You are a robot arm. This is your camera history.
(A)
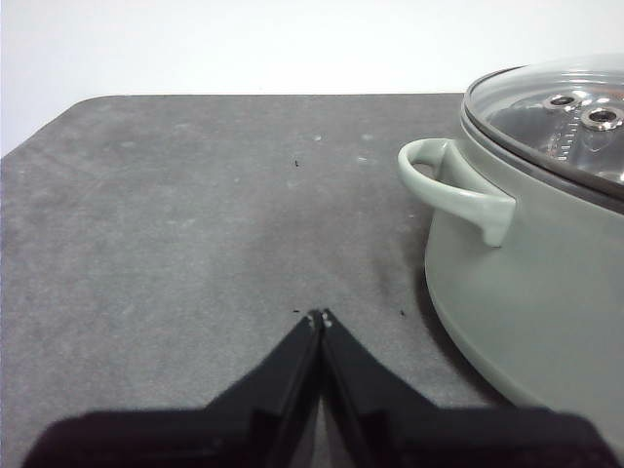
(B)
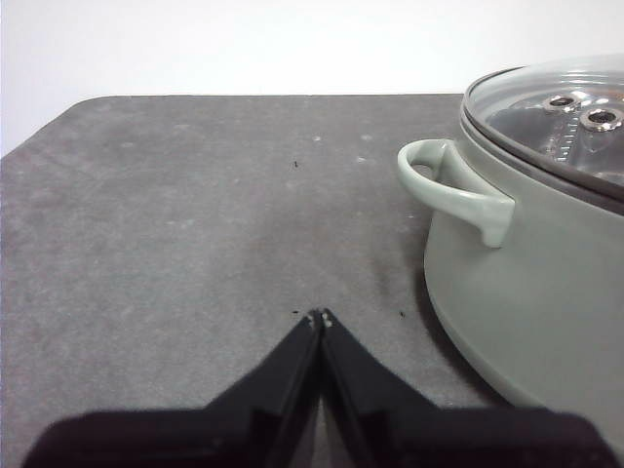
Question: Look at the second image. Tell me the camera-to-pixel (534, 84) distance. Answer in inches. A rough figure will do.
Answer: 11 inches

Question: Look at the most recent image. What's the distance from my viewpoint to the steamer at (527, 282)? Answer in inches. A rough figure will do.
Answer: 8 inches

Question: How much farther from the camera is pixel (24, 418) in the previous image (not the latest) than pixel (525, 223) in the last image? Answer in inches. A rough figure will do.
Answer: 2 inches

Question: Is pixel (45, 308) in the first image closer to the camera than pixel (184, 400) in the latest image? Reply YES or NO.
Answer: NO

